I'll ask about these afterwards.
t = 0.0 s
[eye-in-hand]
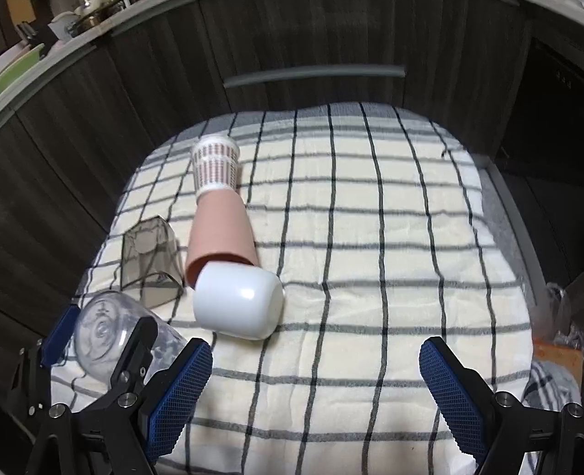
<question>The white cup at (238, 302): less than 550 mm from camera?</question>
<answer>yes</answer>
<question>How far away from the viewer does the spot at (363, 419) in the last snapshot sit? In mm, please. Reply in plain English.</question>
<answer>201 mm from the camera.</answer>
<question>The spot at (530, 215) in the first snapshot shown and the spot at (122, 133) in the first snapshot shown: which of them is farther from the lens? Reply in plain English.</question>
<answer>The spot at (122, 133) in the first snapshot shown is the farther one.</answer>
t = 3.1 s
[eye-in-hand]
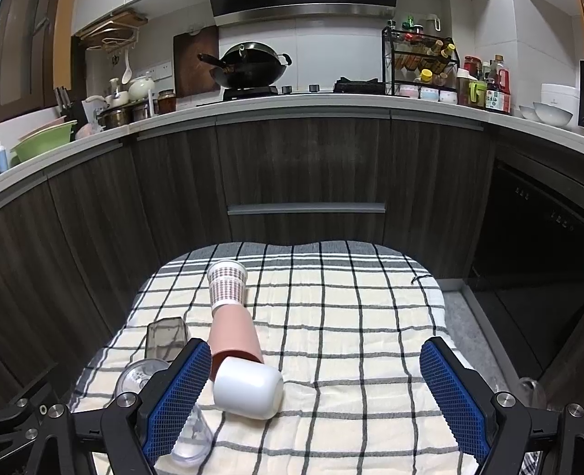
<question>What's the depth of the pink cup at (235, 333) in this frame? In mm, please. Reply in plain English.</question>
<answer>Its depth is about 331 mm.</answer>
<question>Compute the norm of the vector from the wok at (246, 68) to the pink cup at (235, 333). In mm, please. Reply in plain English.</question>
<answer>Looks like 1022 mm.</answer>
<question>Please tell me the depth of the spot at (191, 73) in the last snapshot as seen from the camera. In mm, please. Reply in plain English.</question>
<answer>That's 1315 mm.</answer>
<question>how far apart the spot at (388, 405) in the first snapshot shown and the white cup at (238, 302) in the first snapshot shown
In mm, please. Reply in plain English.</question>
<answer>158 mm</answer>
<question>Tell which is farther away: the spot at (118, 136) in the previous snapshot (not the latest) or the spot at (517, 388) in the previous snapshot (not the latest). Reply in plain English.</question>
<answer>Probably the spot at (118, 136) in the previous snapshot (not the latest).</answer>
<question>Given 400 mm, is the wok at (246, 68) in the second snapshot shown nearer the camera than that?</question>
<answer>no</answer>
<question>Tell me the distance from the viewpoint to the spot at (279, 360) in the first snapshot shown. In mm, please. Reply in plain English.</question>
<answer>It's roughly 246 mm from the lens.</answer>
